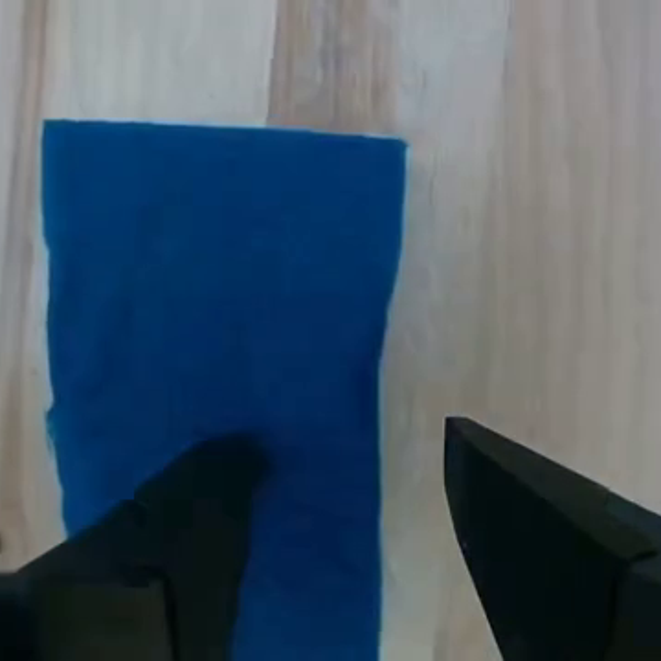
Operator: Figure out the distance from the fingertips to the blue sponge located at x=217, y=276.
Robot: roughly 3.8cm
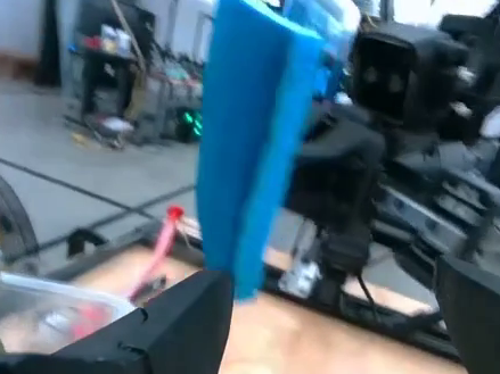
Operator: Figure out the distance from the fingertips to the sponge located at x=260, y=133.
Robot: roughly 4.6cm
